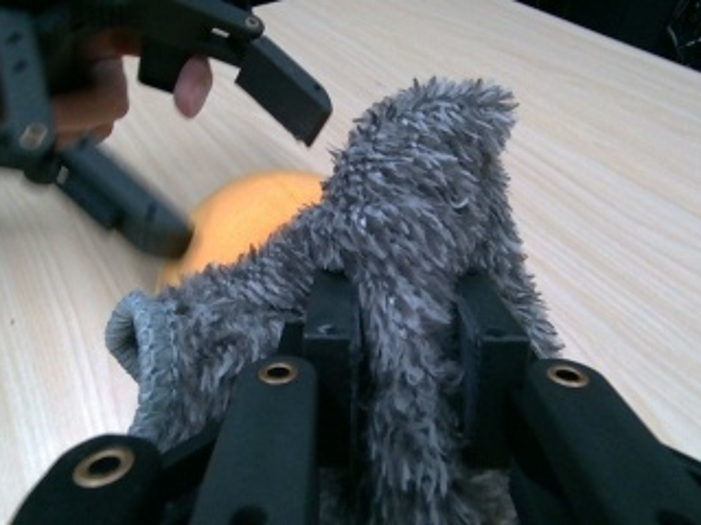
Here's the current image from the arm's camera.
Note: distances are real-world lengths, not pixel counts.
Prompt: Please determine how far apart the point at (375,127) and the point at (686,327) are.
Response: 23.2 cm.

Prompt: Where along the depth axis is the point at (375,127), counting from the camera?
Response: 9.3 cm.

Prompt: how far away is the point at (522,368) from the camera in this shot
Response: 7.1 cm.

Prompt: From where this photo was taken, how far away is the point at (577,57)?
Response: 45.6 cm.

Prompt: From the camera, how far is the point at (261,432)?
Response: 5.6 cm.

